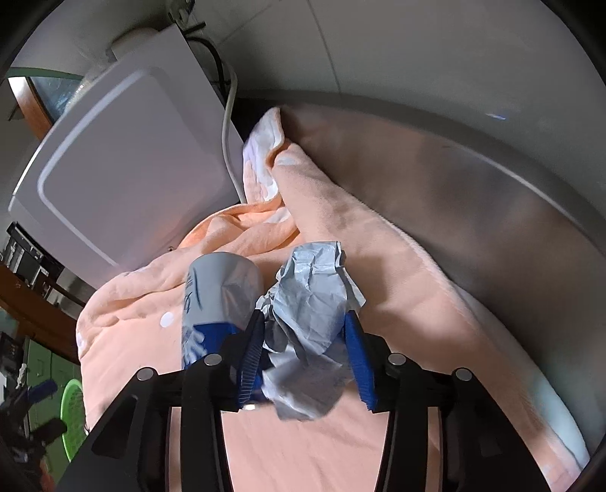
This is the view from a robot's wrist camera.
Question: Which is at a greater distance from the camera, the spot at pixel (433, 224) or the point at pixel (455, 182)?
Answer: the spot at pixel (433, 224)

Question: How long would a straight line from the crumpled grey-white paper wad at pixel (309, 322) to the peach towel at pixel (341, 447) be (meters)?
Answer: 0.101 meters

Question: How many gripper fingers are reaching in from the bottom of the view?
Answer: There are two gripper fingers.

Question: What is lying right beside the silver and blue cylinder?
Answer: A crumpled greyish wad

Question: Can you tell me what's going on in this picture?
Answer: A black two-fingered gripper is reaching around a crumpled piece of silvery grey material on a peach cloth, with shiny metal and a pale grey panel behind it.

